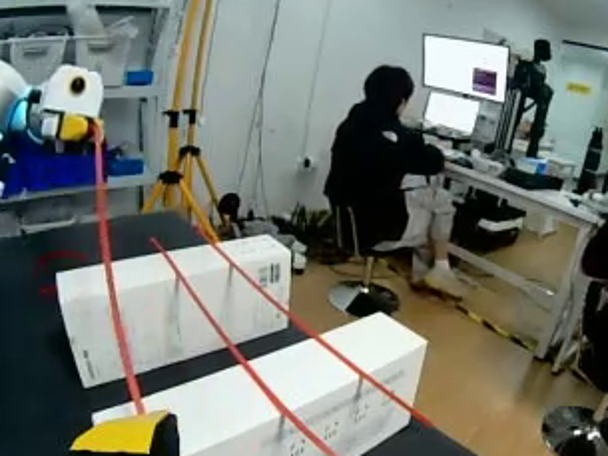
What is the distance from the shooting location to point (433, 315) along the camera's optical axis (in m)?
2.082

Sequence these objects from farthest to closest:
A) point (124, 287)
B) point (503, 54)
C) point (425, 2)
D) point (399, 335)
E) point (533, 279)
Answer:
point (425, 2)
point (533, 279)
point (503, 54)
point (124, 287)
point (399, 335)

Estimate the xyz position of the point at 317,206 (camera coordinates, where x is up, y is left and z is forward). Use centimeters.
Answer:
(17.4, -11.0, 336.3)

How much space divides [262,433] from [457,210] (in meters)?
3.055

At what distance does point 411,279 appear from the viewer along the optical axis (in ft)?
8.034

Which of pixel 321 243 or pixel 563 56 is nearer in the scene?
pixel 321 243

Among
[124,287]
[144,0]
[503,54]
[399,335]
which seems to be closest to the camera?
[399,335]

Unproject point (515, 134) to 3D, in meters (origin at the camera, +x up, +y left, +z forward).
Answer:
(0.747, -1.595, 2.889)

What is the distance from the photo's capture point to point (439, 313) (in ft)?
6.899

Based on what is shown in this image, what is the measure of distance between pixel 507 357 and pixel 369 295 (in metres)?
0.771

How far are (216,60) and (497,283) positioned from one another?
2.301 metres

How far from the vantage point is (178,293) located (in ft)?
1.433

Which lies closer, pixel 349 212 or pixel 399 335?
pixel 399 335

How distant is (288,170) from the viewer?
3.074m

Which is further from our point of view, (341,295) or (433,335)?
(341,295)

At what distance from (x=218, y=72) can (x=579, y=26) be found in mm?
5030

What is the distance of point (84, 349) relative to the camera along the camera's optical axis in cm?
38.6

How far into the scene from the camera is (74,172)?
1.758m

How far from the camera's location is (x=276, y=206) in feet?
10.215

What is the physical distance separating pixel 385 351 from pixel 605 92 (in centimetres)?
590.2

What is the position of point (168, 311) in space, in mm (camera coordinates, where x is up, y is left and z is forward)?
(-87, 151, 436)

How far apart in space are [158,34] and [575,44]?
5.381 m

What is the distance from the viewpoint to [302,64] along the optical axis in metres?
2.829
